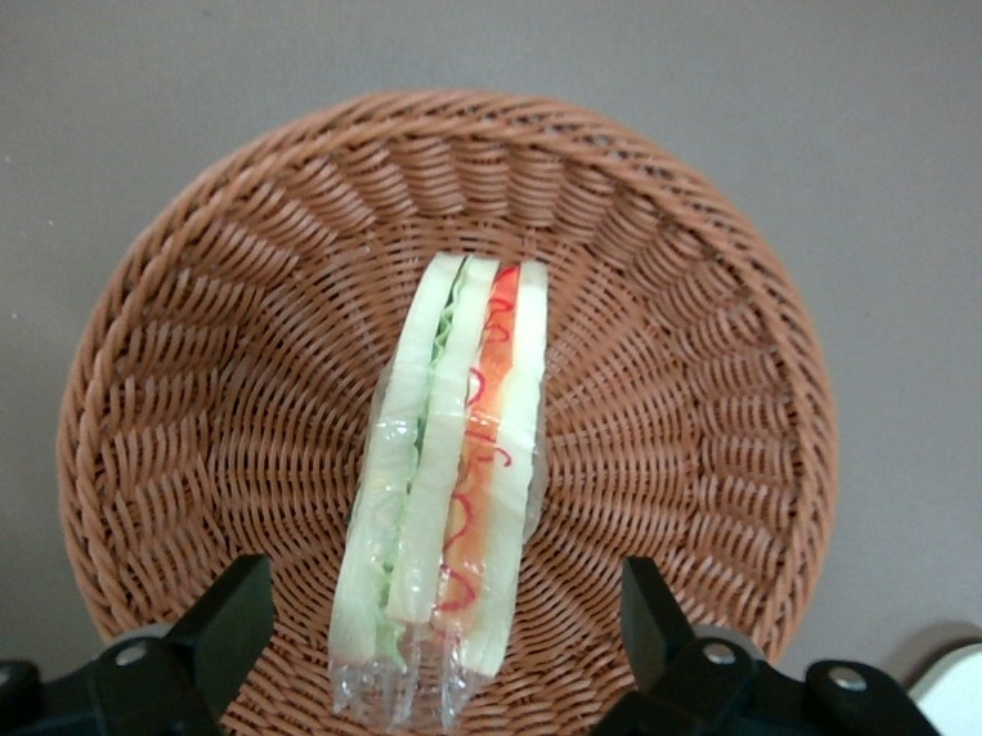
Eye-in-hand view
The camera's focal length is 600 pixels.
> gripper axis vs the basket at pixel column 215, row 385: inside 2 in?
Nope.
